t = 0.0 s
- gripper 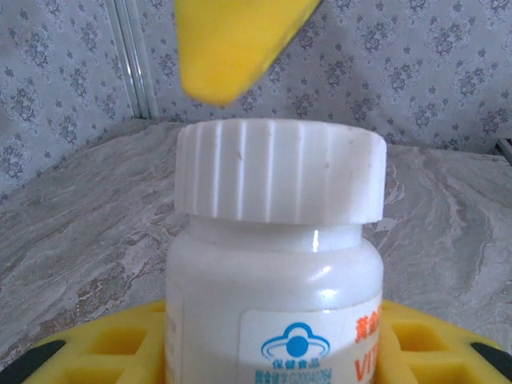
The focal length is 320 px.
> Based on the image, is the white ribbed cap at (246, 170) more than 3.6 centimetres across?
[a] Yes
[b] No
b
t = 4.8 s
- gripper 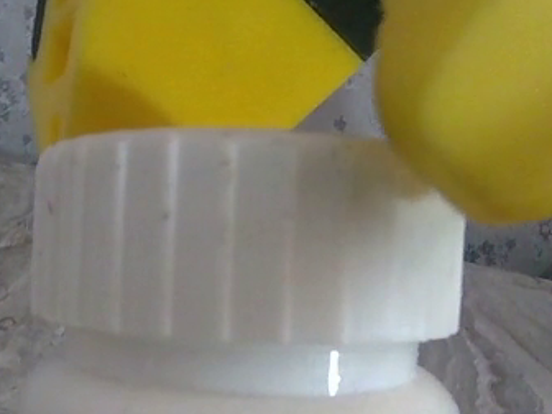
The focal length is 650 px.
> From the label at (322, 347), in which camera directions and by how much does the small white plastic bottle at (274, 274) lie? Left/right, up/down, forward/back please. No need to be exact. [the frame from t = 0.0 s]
left: 1 centimetre / up: 1 centimetre / back: 0 centimetres
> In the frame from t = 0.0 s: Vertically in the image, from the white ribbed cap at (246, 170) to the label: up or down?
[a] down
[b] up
a
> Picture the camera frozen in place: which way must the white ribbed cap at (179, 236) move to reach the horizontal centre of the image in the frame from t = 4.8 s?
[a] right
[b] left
a
